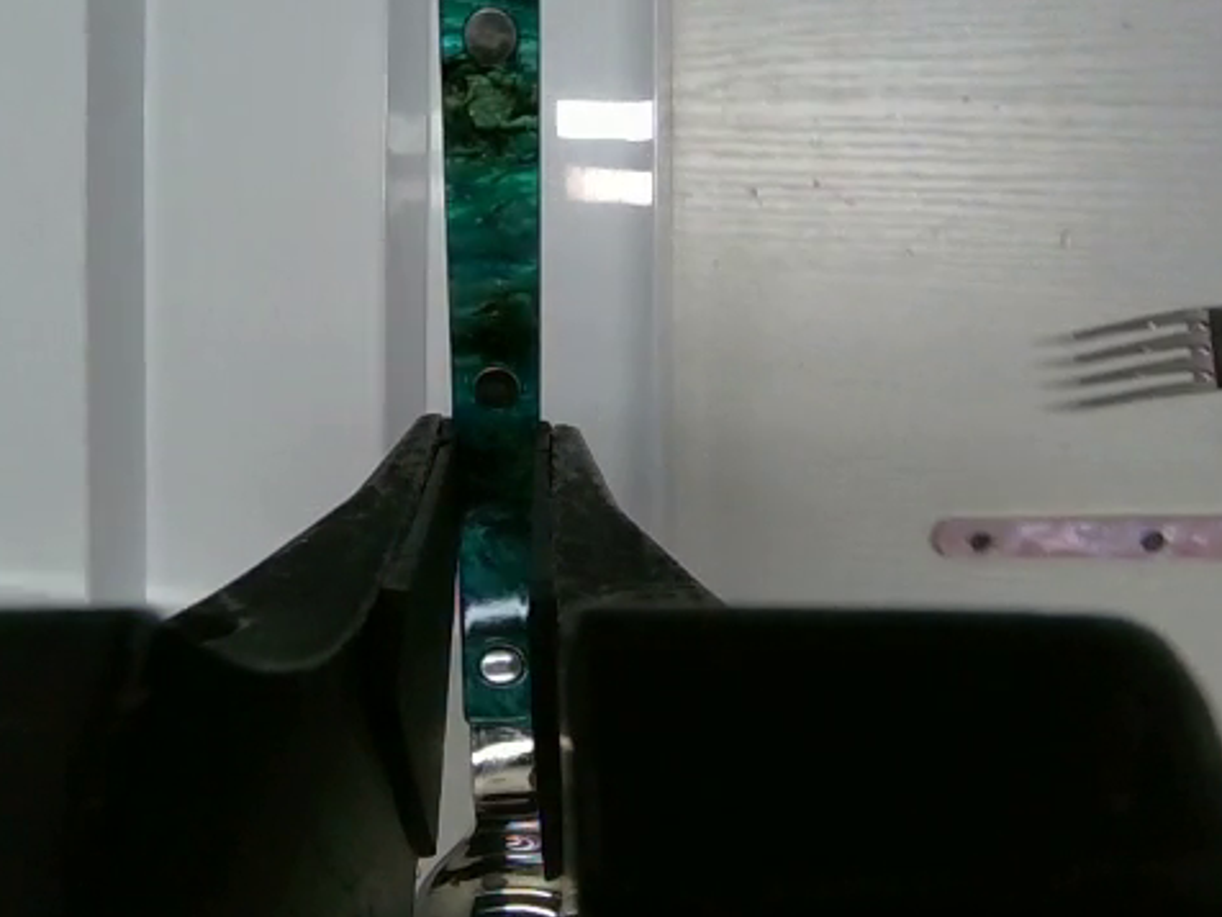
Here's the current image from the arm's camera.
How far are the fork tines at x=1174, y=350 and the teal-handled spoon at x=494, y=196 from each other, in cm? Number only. 25.0
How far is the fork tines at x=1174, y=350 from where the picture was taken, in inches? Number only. 11.4
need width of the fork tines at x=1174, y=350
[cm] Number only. 2.3
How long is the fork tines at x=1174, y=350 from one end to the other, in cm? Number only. 3.5
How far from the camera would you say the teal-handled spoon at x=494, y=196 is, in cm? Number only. 12.8
